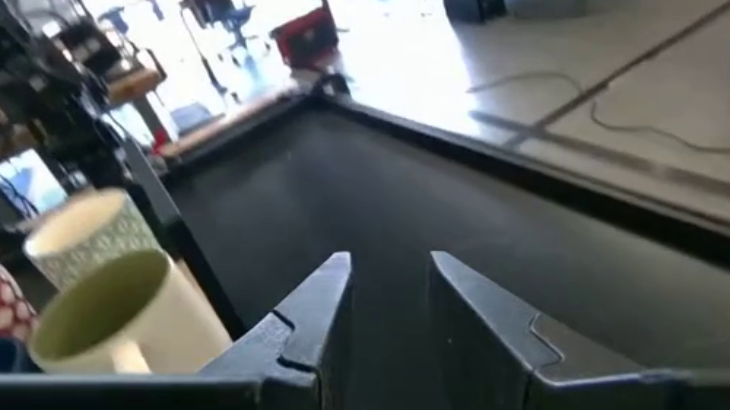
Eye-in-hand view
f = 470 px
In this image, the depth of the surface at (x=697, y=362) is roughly 29 cm.
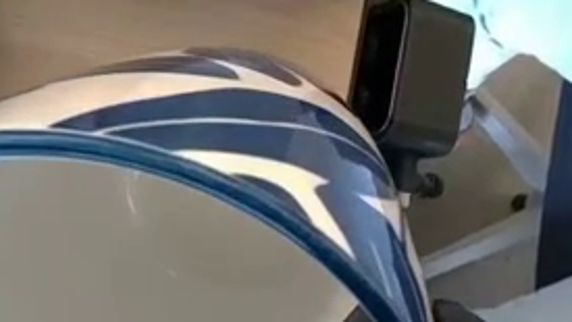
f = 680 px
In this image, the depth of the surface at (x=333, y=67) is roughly 21 cm.
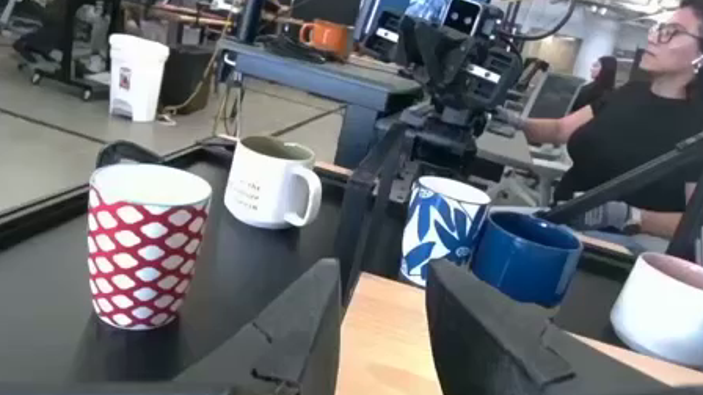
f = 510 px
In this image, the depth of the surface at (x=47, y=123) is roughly 330 cm.
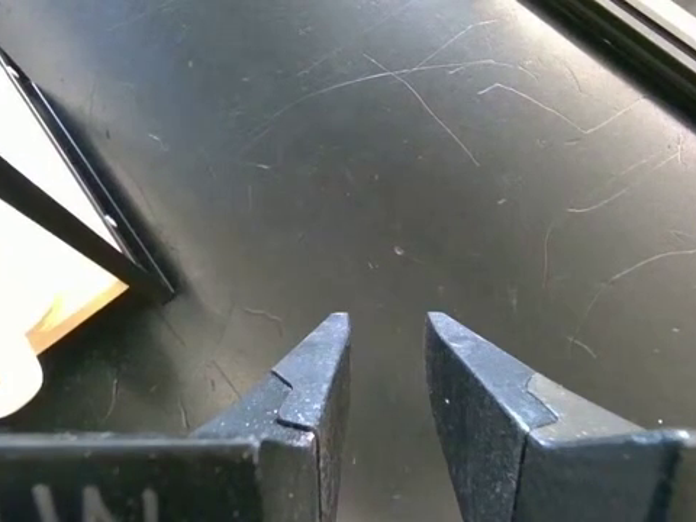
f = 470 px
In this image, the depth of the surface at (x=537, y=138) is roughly 28 cm.
